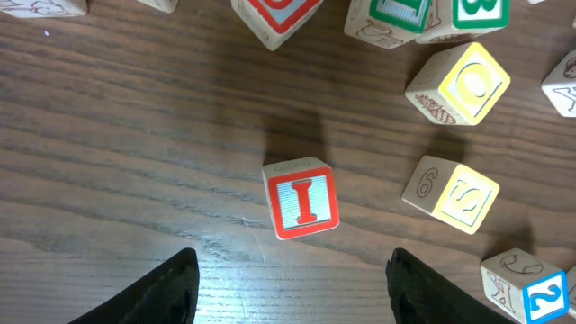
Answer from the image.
> If this photo were rotated 90 degrees clockwise, would the cube at <448, 190> end up nearer the top or bottom?
Bottom.
> Would a sideways shift to the camera's left take the gripper toward or away from the yellow block at <471, 190>?
Away from.
